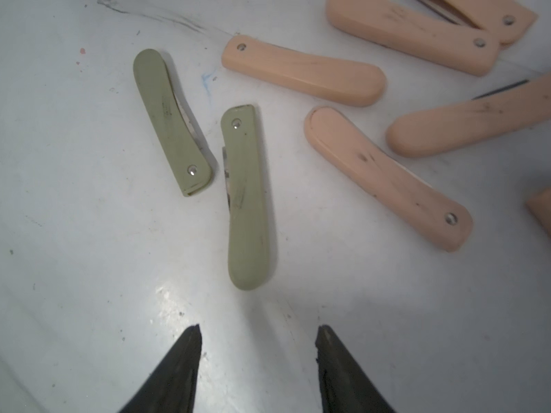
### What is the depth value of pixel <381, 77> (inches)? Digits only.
5.3

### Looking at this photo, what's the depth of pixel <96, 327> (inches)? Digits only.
5.0

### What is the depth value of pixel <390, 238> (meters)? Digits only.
0.129

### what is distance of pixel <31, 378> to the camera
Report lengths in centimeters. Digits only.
12.4

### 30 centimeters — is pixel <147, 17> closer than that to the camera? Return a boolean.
True

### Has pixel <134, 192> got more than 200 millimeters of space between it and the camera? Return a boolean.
False

